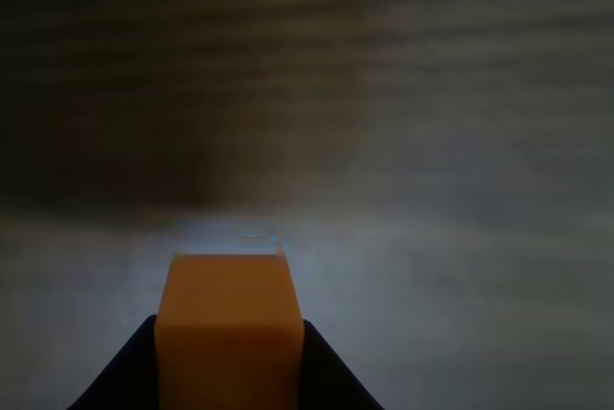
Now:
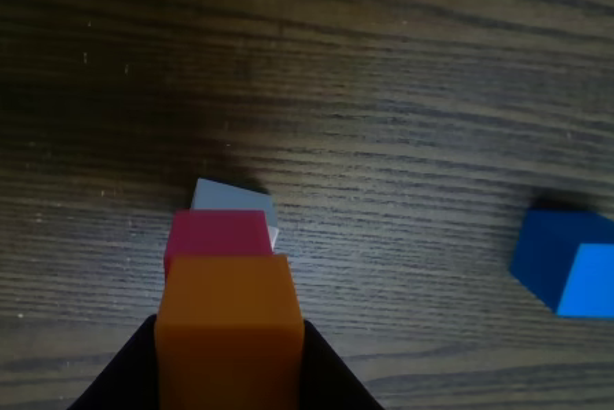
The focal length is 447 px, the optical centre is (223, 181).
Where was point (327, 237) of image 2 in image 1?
out of view
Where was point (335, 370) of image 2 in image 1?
on the gripper
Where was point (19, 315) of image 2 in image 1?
out of view
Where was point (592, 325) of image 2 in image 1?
out of view
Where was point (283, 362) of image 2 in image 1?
on the gripper
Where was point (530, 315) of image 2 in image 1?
out of view
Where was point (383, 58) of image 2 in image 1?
hidden
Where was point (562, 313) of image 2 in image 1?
out of view
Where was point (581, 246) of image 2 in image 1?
out of view
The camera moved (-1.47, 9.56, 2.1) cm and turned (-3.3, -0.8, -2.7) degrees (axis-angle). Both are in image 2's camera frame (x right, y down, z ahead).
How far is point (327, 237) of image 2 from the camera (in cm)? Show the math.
Same point in image 1: out of view, so can't triangulate
Depth ≈ 15.9 cm
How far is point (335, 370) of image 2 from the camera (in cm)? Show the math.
Same point in image 1: it moves with the camera, so can't triangulate
Depth ≈ 7.3 cm
